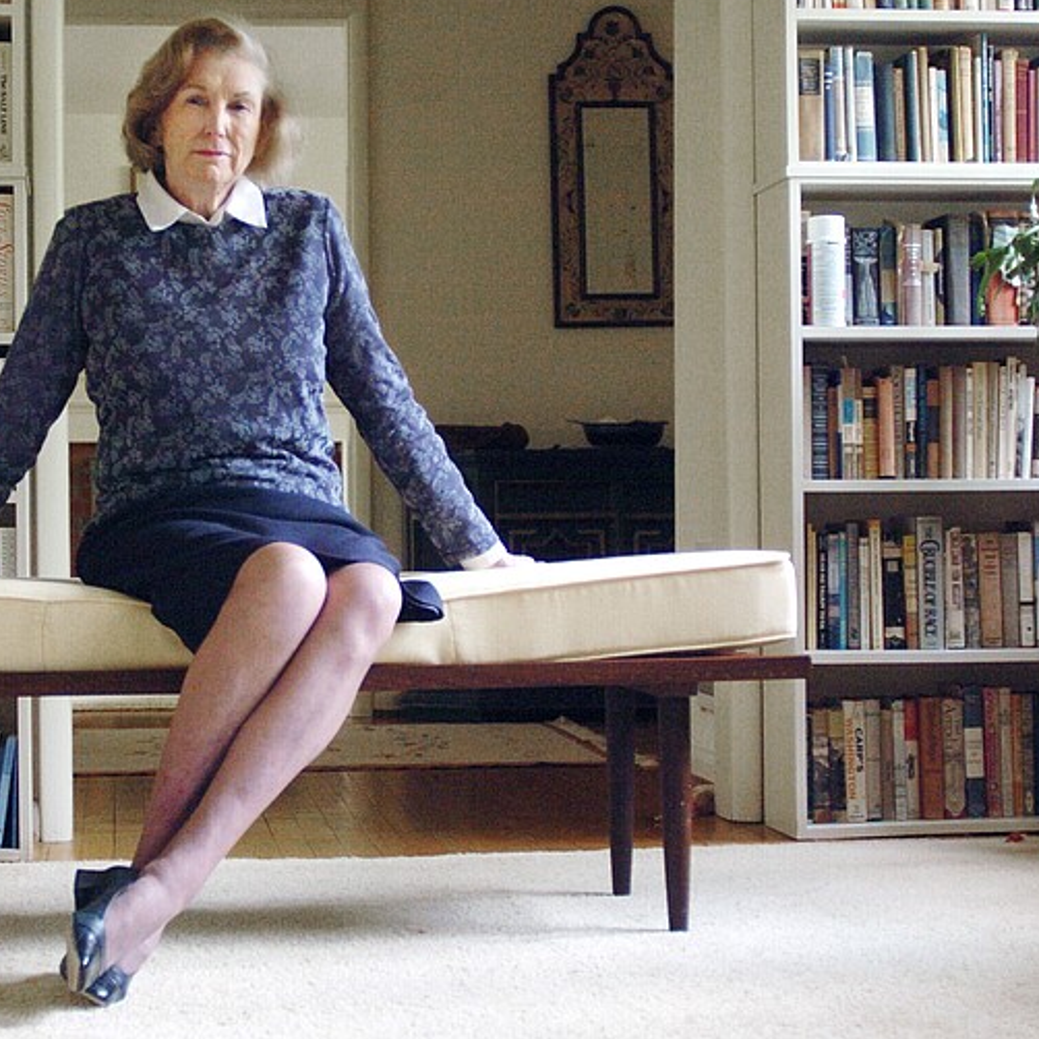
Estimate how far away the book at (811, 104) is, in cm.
356.6
